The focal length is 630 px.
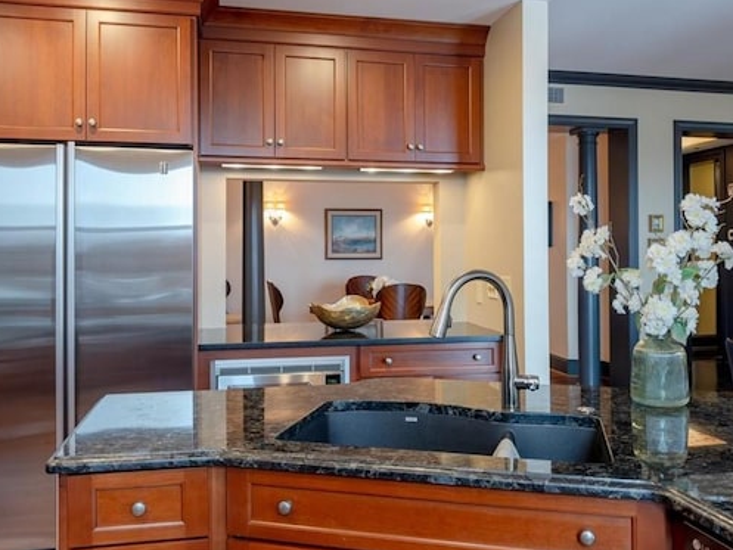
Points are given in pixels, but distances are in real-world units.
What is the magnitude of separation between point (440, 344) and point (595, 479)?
2.00 m

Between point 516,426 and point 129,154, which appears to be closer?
point 516,426

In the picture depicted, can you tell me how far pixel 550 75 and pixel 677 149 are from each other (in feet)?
3.97

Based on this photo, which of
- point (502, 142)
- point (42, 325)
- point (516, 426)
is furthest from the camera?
point (502, 142)

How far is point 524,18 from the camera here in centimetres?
306

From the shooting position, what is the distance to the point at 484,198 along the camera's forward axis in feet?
11.6

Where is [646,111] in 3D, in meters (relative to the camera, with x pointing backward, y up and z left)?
(-4.73, 1.25, -2.14)

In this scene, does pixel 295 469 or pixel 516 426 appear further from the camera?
pixel 516 426

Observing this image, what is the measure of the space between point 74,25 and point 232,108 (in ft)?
2.63

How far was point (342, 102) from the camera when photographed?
3.34m

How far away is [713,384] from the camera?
5.97 metres

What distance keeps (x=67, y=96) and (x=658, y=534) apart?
2770mm

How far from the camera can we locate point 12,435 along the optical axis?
2.66 metres

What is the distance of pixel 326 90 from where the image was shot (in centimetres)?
332

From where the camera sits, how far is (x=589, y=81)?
15.0ft

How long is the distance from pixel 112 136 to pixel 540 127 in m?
2.02

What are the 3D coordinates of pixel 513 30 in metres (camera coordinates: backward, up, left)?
(-3.15, 1.25, -0.75)

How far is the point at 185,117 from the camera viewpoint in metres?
2.86

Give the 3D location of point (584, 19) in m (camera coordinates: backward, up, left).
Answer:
(-3.48, 1.44, -1.23)

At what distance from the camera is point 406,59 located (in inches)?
134

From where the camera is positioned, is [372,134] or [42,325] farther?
[372,134]

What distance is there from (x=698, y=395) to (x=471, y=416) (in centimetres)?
70

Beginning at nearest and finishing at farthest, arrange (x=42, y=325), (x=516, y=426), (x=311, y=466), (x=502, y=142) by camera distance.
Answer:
(x=311, y=466) < (x=516, y=426) < (x=42, y=325) < (x=502, y=142)
